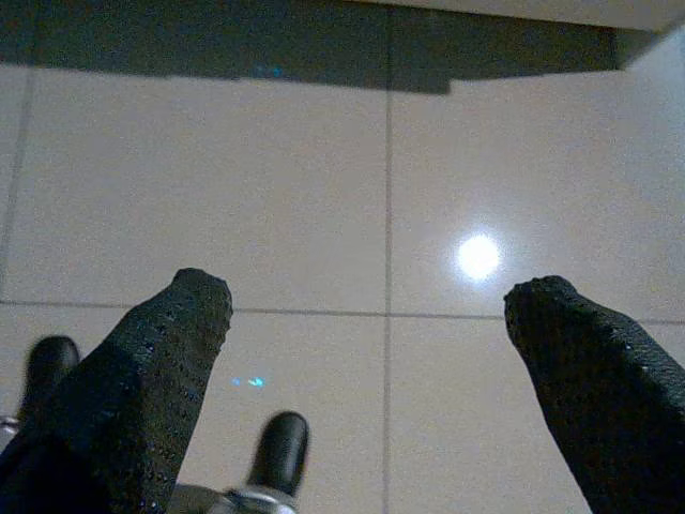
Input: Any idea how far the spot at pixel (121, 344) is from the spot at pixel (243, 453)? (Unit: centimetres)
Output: 58.9 centimetres
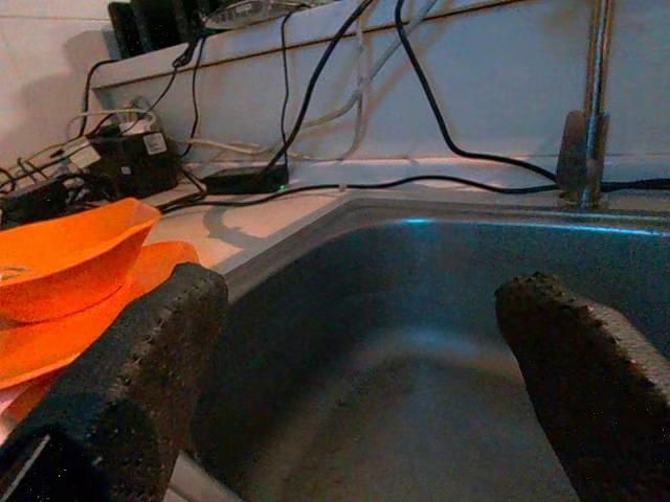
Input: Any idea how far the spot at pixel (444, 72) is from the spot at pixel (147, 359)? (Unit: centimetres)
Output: 47.0 centimetres
